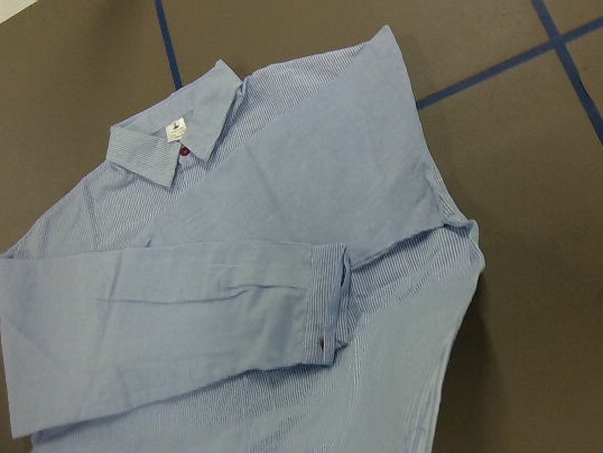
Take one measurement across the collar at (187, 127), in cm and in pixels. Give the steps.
True size ≈ 15.9 cm
Endpoints: (123, 167), (235, 98)
Apparent size = sqrt((235 - 123)^2 + (167 - 98)^2) = 132 px
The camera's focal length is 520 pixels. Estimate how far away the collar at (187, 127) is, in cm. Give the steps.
Distance from the camera = focal length * true size / apparent size = 520 * 15.9 / 132 = 62.6 cm
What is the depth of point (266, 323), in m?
0.505
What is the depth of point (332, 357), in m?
0.483
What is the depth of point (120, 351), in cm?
55.6
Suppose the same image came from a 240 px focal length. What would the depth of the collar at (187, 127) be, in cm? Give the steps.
Distance from the camera = focal length * true size / apparent size = 240 * 15.9 / 132 = 28.9 cm
